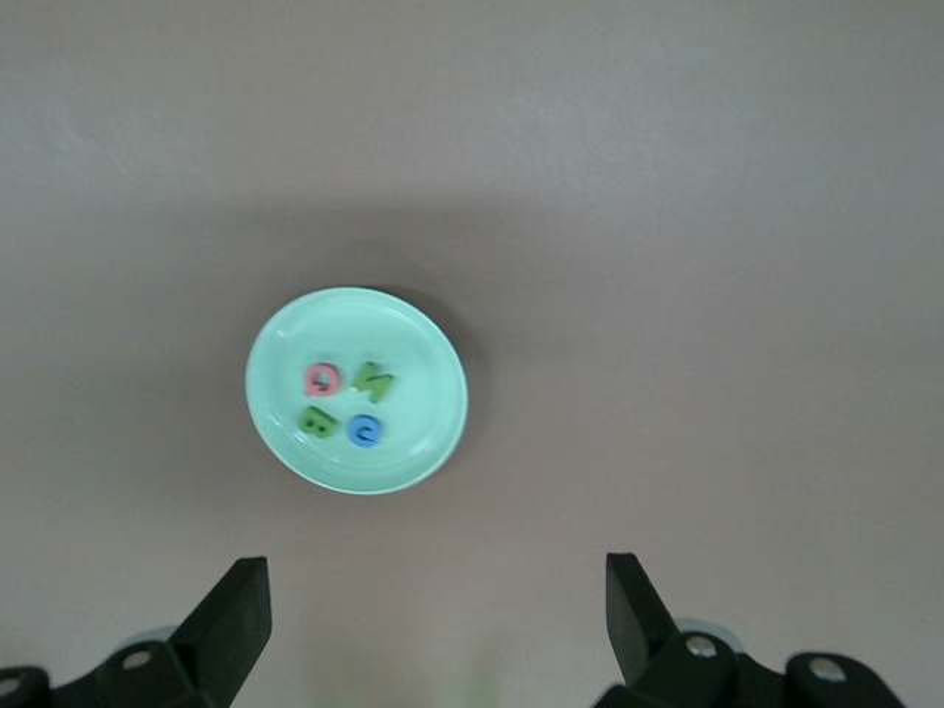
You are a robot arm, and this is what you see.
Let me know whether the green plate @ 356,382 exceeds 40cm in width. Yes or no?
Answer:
no
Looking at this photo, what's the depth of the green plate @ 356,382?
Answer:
Estimated at 52.6cm.
